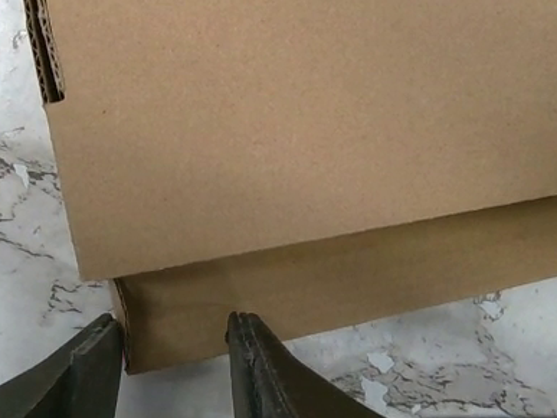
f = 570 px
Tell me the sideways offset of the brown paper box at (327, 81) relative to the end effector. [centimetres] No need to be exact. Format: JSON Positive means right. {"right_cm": 4}
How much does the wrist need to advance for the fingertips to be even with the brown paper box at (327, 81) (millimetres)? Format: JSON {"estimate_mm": 29}
